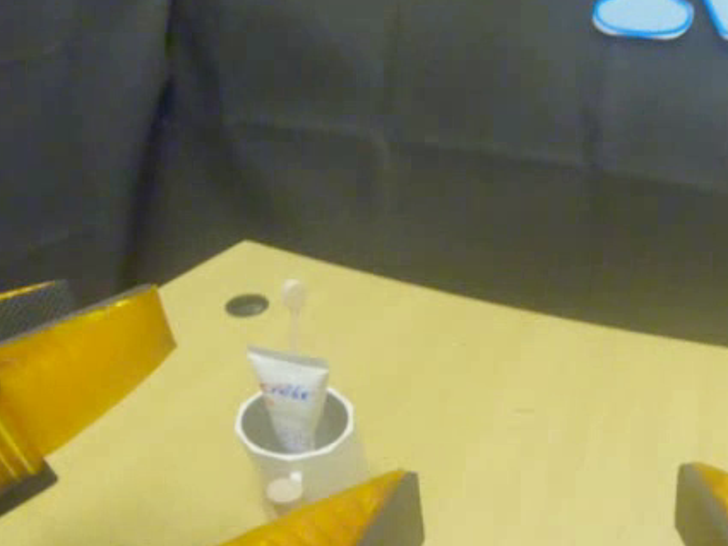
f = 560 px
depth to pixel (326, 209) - 0.865 m
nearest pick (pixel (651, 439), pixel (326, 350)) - pixel (651, 439)
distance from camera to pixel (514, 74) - 0.601 m
